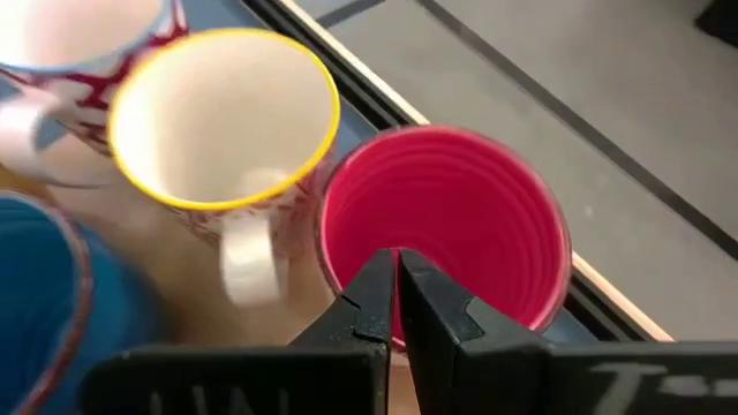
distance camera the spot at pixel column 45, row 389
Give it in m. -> around 0.10 m
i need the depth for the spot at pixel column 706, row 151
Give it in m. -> around 1.37 m
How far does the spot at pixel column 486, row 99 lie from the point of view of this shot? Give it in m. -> around 1.42 m
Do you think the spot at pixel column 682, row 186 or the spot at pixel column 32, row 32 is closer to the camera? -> the spot at pixel column 32, row 32
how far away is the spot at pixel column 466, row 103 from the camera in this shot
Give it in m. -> around 1.41 m
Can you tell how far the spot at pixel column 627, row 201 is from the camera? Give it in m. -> around 1.25 m
